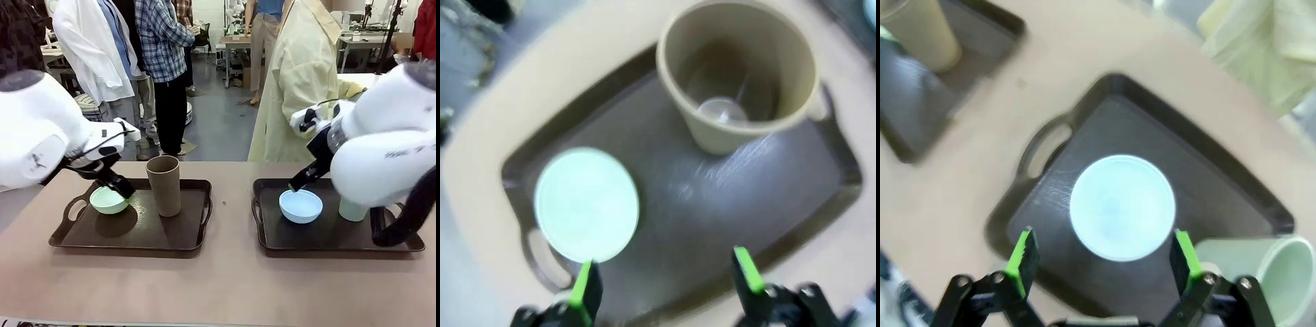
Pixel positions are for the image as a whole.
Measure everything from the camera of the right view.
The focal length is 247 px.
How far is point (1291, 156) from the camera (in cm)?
35.4
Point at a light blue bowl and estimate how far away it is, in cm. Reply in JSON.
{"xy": [1121, 205], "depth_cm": 26.6}
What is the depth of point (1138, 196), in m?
0.268
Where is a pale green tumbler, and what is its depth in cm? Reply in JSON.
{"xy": [1282, 273], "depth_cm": 19.6}
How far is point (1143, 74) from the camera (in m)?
0.347
